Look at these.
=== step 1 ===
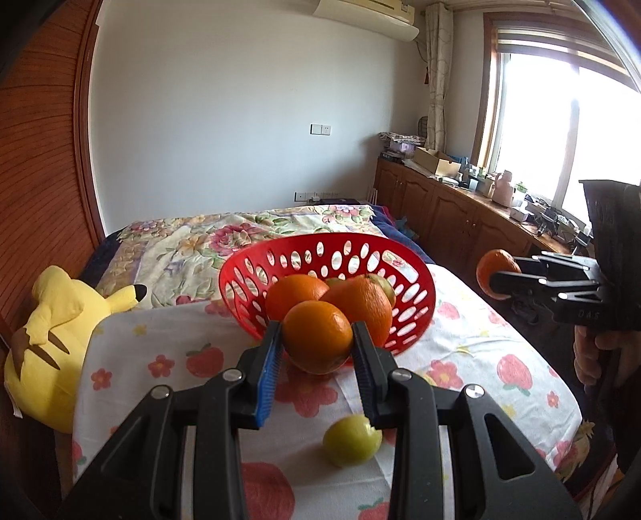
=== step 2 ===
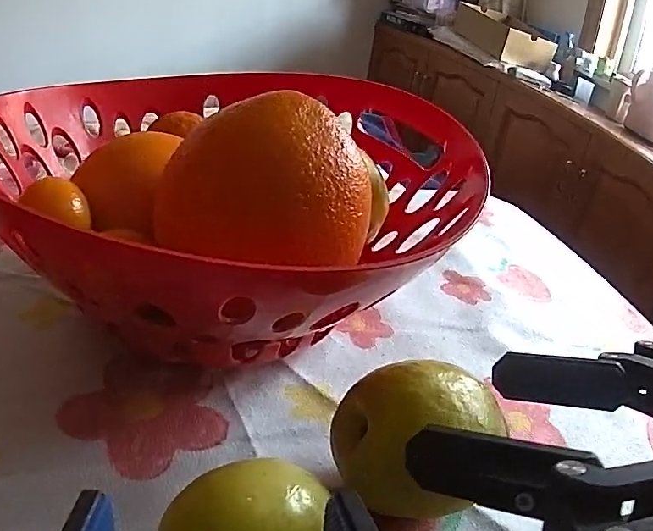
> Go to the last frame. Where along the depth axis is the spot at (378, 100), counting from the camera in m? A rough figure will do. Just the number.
0.30
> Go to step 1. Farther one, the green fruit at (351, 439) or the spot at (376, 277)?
spot at (376, 277)
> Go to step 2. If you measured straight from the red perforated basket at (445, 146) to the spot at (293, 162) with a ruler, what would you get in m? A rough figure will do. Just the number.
0.13
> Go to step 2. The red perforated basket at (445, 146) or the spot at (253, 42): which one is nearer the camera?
red perforated basket at (445, 146)
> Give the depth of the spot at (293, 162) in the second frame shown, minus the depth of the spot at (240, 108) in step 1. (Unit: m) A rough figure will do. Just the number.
-1.33
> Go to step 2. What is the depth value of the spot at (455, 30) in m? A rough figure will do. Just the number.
1.76
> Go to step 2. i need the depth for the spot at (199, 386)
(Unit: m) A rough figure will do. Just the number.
0.21
